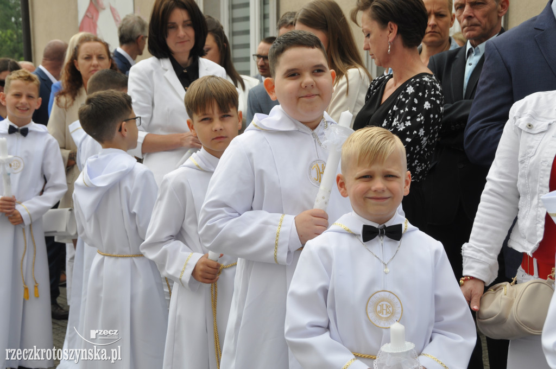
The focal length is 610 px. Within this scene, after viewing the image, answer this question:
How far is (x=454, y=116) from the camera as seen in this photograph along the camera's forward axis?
327cm

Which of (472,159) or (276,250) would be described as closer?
(276,250)

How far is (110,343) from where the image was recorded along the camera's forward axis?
143 inches

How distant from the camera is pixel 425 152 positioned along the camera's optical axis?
3.04 meters

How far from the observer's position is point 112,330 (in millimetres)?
3652

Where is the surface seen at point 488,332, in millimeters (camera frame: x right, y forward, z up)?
(766, 2229, -537)

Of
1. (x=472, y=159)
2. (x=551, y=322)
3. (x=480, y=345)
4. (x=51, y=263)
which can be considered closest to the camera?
(x=551, y=322)

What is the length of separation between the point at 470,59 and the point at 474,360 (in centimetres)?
172

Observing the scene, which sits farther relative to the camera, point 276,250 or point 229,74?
point 229,74

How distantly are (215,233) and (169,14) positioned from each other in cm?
226

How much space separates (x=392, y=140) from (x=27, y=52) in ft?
39.3

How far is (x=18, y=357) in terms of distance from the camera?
454 centimetres

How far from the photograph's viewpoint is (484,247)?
239 cm

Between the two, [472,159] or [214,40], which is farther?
[214,40]

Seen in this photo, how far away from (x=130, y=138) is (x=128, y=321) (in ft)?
3.76

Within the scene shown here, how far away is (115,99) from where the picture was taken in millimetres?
3875

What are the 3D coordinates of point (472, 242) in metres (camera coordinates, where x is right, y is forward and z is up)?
(0.77, 2.42, -0.23)

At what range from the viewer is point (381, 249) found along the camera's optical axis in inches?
80.7

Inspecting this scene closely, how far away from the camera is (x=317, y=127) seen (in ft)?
8.54

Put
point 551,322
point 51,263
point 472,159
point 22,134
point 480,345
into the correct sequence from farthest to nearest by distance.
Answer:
1. point 51,263
2. point 22,134
3. point 480,345
4. point 472,159
5. point 551,322

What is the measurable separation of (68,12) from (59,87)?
255 inches

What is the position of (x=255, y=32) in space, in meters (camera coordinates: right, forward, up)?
(-0.30, 8.27, 2.05)

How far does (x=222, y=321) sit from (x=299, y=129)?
43.2 inches
